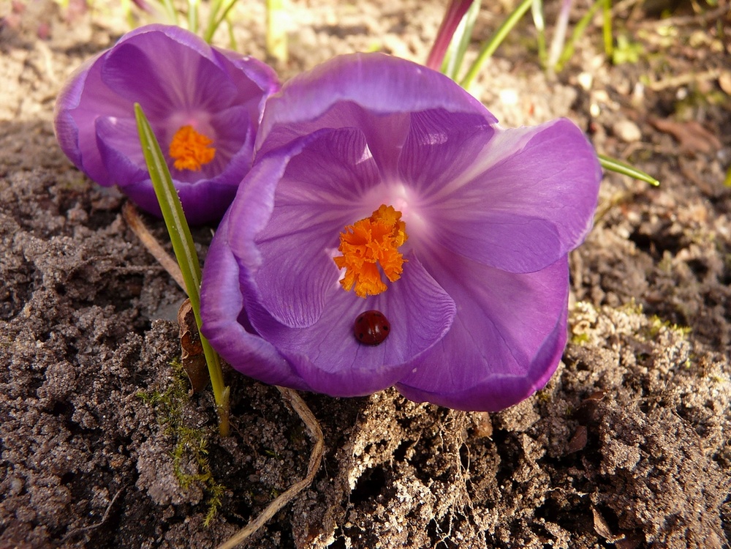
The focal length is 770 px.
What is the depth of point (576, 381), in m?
0.134
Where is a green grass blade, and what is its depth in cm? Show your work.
Pixel: (181, 249)
Edges: (137, 103), (228, 431)
Size in pixels = √((228 − 137)² + (431 − 103)²) = 340 px
Actual size ≈ 4.9 cm
Depth = focal length × actual size ÷ size in pixels = 770 × 4.9 ÷ 340 = 11.1 cm
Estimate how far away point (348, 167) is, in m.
0.119
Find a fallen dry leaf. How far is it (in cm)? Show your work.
Pixel: (688, 135)
Edges: (650, 118), (720, 148)
Size in pixels = √((720 − 650)² + (148 − 118)²) = 76 px
Actual size ≈ 1.9 cm
Depth = focal length × actual size ÷ size in pixels = 770 × 1.9 ÷ 76 = 19.2 cm
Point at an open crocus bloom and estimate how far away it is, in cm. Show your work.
Pixel: (400, 241)
Edges: (210, 252), (590, 226)
Size in pixels = √((590 − 210)² + (252 − 226)²) = 381 px
Actual size ≈ 5.8 cm
Depth = focal length × actual size ÷ size in pixels = 770 × 5.8 ÷ 381 = 11.7 cm
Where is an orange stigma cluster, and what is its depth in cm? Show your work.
Pixel: (372, 252)
Edges: (355, 293), (392, 206)
Size in pixels = √((392 − 355)² + (293 − 206)²) = 95 px
Actual size ≈ 1.5 cm
Depth = focal length × actual size ÷ size in pixels = 770 × 1.5 ÷ 95 = 12.2 cm
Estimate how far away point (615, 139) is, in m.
0.191
